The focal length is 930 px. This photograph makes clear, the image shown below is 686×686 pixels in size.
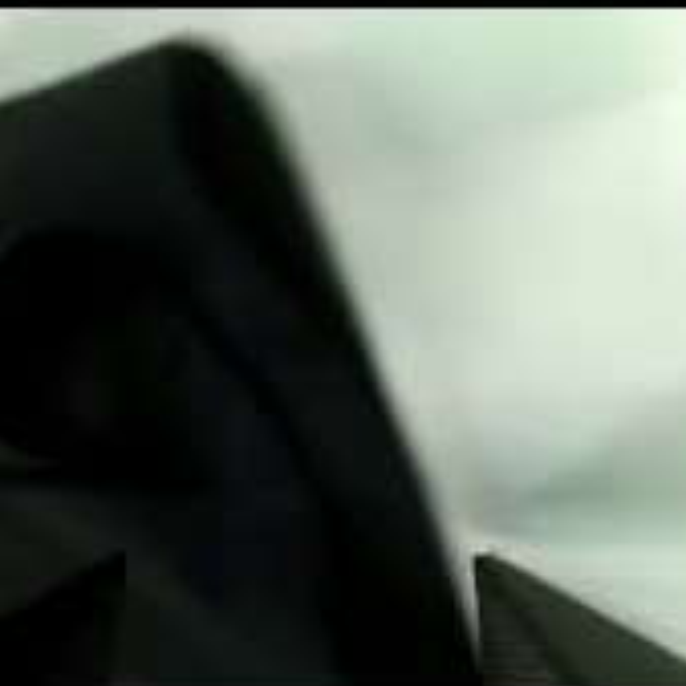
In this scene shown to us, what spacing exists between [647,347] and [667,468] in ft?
0.084

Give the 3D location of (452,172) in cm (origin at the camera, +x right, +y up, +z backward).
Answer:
(1.8, 2.8, -15.4)

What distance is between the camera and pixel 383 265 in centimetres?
17.0

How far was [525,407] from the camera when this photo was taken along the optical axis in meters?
0.170

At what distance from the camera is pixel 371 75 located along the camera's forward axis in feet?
0.501

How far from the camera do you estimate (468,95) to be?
0.147m

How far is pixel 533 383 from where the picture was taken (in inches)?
6.57

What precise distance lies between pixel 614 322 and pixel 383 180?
4.5cm

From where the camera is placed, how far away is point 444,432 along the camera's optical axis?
0.183m

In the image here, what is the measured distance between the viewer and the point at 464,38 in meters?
0.143

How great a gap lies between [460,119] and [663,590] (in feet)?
0.314

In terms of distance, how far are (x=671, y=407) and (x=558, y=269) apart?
3.0cm

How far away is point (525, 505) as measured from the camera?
0.184 meters

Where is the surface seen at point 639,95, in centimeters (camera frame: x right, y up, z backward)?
(4.1, 3.5, -13.5)

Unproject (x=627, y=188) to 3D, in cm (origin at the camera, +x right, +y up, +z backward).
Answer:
(4.2, 2.3, -14.2)

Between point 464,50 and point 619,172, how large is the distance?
0.096ft

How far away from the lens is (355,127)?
0.159m

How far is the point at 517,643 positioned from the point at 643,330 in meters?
0.062
